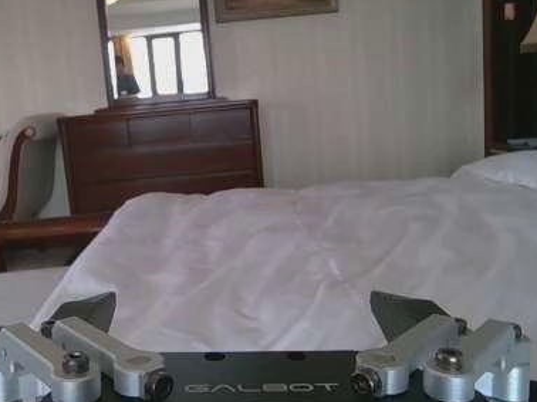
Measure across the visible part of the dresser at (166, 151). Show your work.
Actual span ~ 112.9 cm
Opposite edges: (65, 165), (257, 139)
Apparent span = sqrt((257 - 65)**2 + (165 - 139)**2) = 194 px
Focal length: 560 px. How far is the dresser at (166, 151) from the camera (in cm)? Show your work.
Depth = focal length * actual span / apparent span = 560 * 112.9 / 194 = 325.9 cm
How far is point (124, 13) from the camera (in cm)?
358.3
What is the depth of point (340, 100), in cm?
373.6
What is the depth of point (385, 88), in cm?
373.3
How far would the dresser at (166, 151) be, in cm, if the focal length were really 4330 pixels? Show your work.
Depth = focal length * actual span / apparent span = 4330 * 112.9 / 194 = 2519.9 cm
